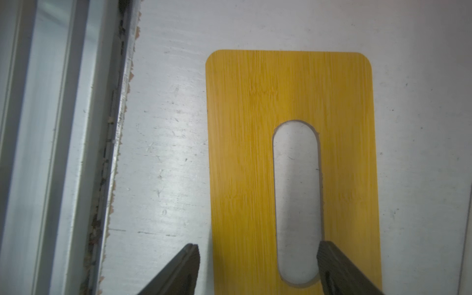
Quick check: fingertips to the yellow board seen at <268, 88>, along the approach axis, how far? Looks like 0.065 meters.
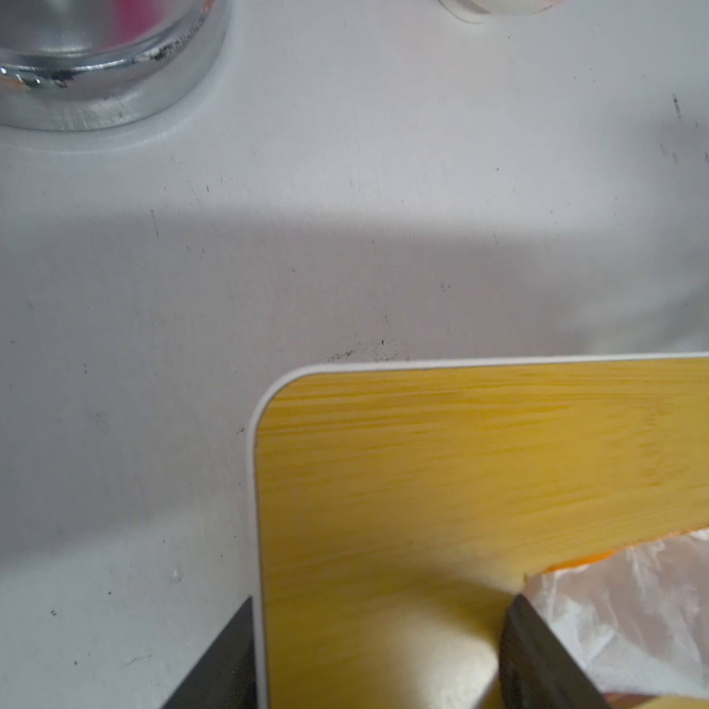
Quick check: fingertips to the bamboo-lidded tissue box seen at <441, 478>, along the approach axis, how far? Looks like 0.007 meters.
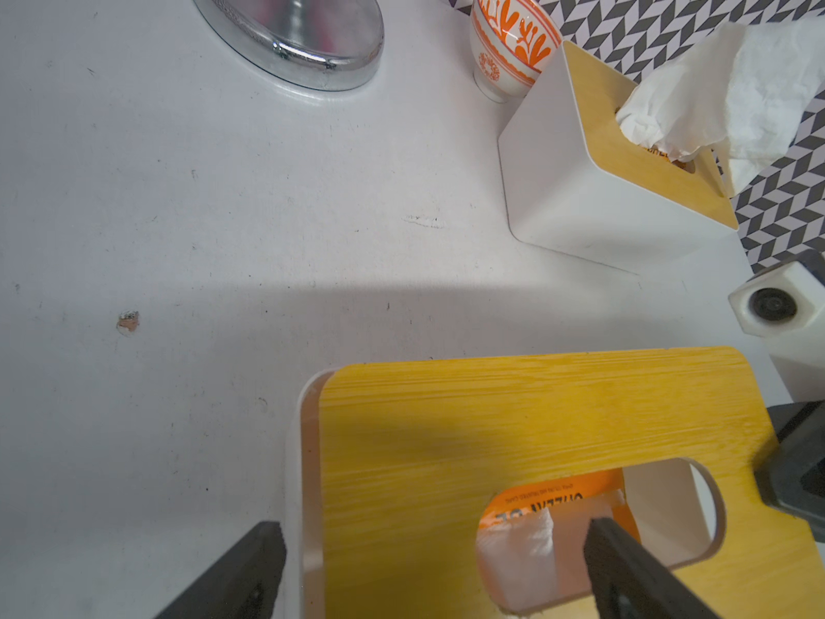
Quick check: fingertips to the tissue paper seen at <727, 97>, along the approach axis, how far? Looks like 0.231 meters.
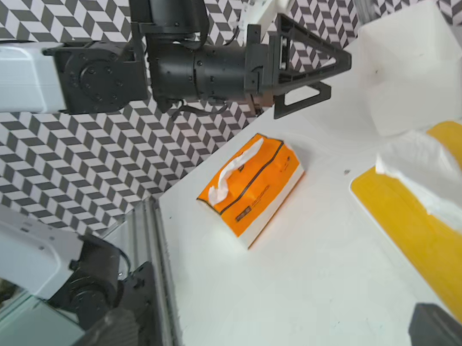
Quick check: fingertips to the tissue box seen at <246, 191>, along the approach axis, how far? Looks like 0.293 meters.
